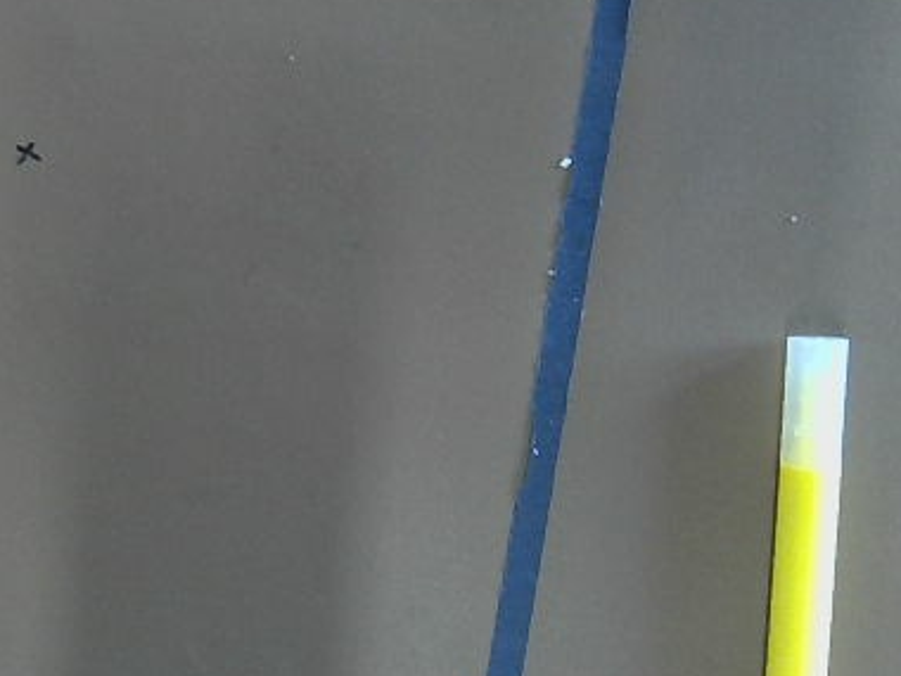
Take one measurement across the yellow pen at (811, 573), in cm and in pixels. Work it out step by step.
True span ≈ 1.6 cm
Edge pixels: (774, 571), (833, 575)
Span in the image = √((833 - 774)² + (575 - 571)²) = 59 px
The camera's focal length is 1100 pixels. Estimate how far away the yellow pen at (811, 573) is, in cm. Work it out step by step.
Distance from the camera = focal length × true span / span in the image = 1100 × 1.6 / 59 = 29.8 cm
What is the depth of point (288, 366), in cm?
32.4
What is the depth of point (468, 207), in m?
0.313
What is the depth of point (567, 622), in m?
0.318
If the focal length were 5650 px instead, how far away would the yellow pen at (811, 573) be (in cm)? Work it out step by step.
Distance from the camera = focal length × true span / span in the image = 5650 × 1.6 / 59 = 153.2 cm
